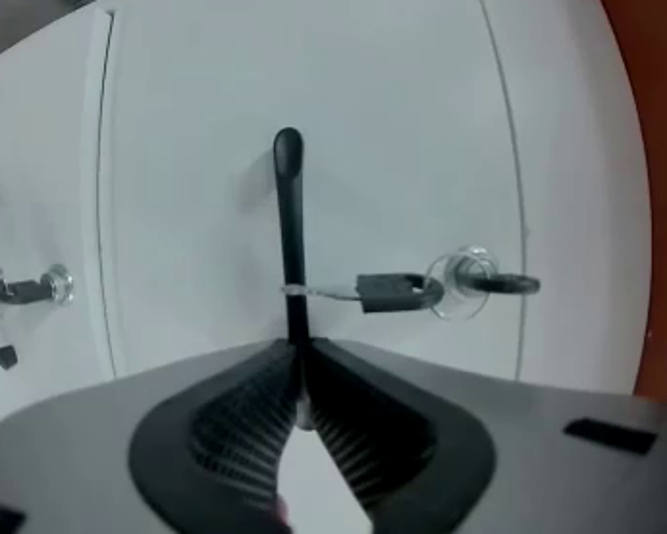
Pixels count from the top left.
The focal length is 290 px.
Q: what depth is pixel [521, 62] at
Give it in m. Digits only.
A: 0.094
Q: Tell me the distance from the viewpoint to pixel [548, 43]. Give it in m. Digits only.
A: 0.091
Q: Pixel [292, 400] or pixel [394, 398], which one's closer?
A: pixel [394, 398]
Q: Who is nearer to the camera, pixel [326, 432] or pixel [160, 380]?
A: pixel [160, 380]
